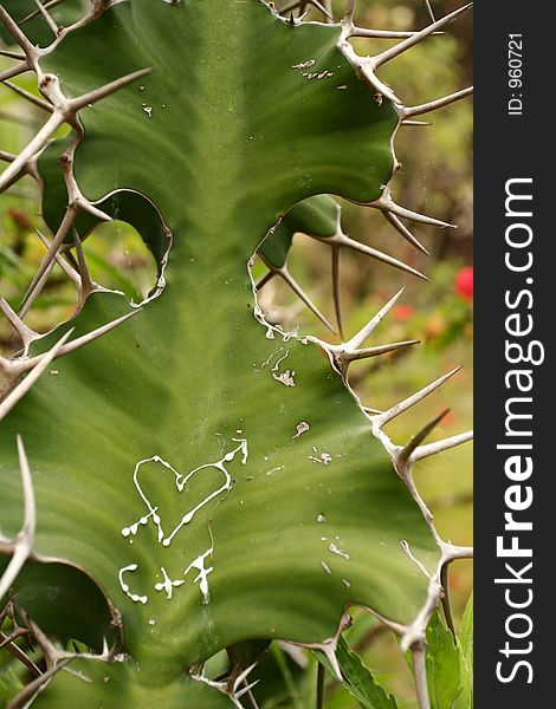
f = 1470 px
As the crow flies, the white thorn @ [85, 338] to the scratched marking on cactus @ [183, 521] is 0.07 m.
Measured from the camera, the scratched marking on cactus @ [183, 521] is 0.48 m away.
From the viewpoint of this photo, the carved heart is 0.49 m away.
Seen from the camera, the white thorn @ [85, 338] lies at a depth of 0.46 m.
